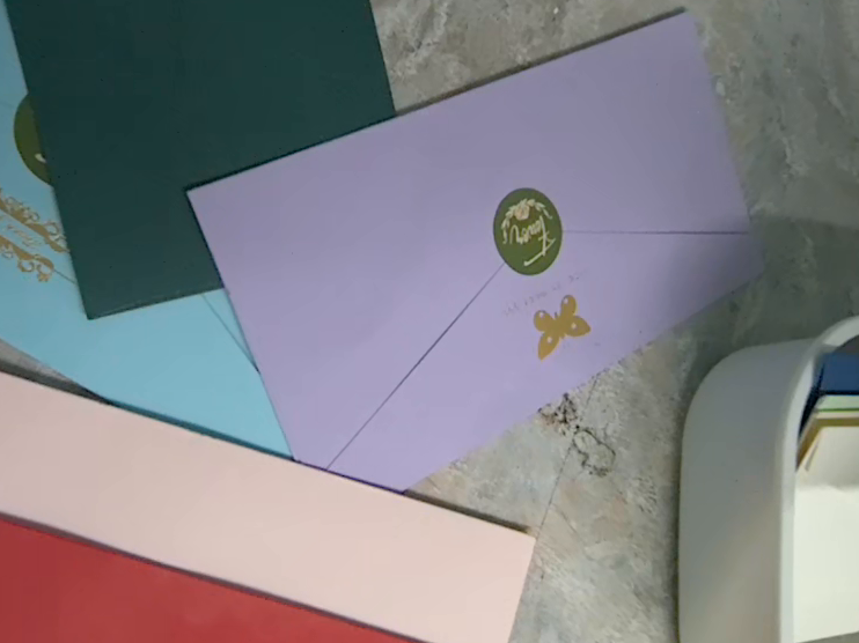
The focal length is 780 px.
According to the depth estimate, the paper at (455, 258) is 27.5 centimetres from the camera.
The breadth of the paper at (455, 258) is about 10.9 centimetres.
